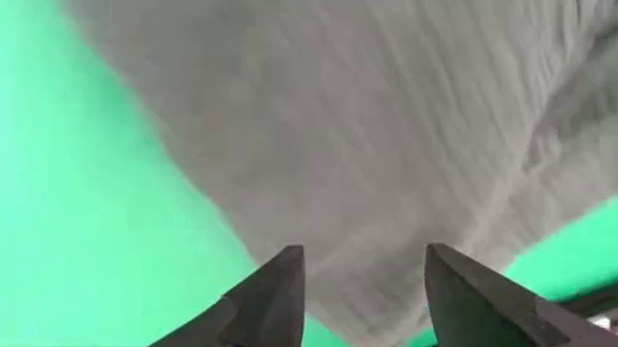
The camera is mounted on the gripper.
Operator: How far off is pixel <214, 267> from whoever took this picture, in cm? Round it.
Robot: 17 cm
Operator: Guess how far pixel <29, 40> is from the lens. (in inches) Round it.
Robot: 5 in
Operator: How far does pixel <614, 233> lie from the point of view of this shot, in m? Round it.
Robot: 0.22 m
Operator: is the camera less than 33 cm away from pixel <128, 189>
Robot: yep
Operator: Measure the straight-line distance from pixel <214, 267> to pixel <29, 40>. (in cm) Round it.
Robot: 10 cm
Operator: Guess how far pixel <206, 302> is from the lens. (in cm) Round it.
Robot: 18 cm
